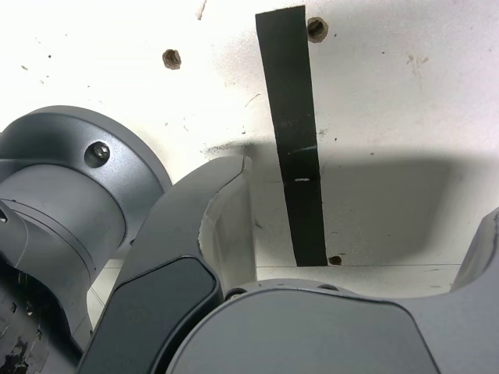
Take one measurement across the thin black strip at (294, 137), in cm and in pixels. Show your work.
Actual size ≈ 1.9 cm
Edges: (276, 139), (316, 135)
Size in pixels = √((316 - 276)² + (139 - 135)²) = 40 px
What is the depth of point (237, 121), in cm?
15.0
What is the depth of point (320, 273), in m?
0.20
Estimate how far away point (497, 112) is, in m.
0.13
